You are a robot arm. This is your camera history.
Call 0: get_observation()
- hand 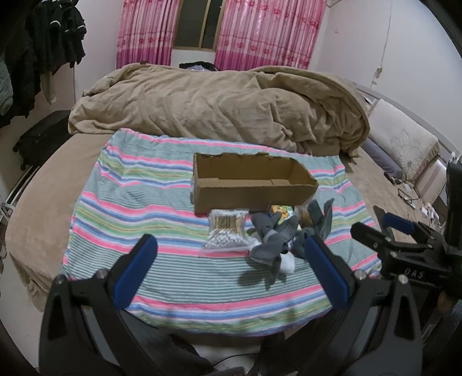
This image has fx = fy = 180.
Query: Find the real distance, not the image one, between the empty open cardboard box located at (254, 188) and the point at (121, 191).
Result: 28.3 cm
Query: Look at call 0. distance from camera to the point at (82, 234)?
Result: 22.5 cm
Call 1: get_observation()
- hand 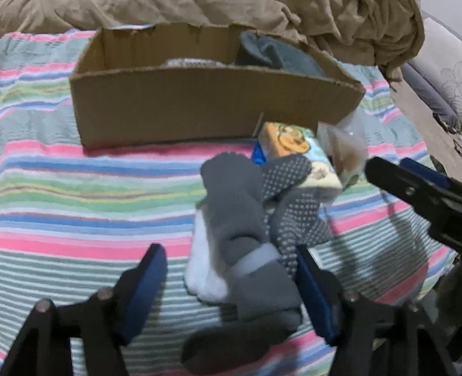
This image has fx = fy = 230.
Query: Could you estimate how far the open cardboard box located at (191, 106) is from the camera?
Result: 15.3 cm
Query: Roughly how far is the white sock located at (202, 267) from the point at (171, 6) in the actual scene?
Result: 41.6 cm
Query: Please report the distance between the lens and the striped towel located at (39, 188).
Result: 12.4 cm
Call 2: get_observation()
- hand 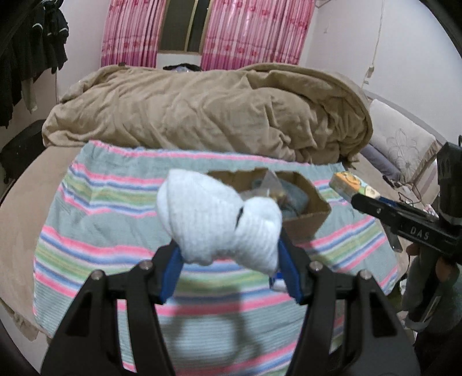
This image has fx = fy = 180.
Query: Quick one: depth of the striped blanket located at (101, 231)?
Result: 22.9 cm
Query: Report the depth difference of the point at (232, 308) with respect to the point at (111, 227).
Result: -4.4 cm
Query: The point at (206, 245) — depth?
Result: 9.4 cm
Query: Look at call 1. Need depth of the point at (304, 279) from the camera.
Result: 9.4 cm
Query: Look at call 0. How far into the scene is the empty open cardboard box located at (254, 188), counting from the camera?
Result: 30.7 cm
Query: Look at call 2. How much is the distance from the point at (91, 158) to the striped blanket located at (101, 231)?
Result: 18.6 cm
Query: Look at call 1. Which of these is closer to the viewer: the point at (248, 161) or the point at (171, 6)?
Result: the point at (248, 161)
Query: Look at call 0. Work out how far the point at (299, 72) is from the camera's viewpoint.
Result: 51.2 cm
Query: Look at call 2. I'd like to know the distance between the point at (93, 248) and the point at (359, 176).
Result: 100.3 cm
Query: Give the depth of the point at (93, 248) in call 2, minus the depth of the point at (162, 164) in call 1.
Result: 3.5 cm
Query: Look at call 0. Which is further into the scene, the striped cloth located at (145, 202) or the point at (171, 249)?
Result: the striped cloth located at (145, 202)
